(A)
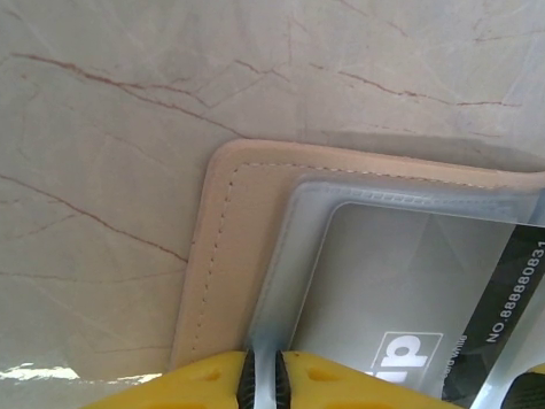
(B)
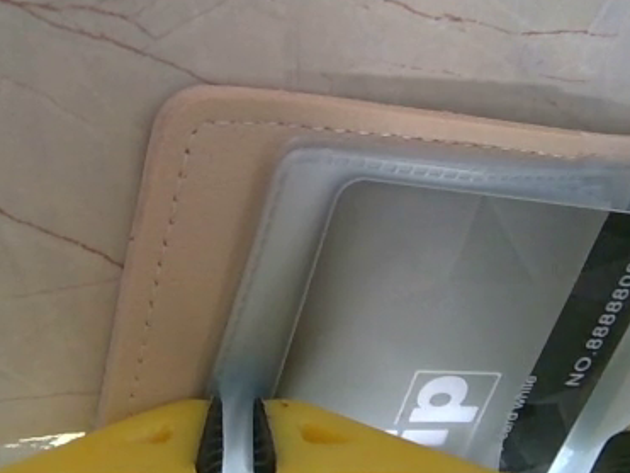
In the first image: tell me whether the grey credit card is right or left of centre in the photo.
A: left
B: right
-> B
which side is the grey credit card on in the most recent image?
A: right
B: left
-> A
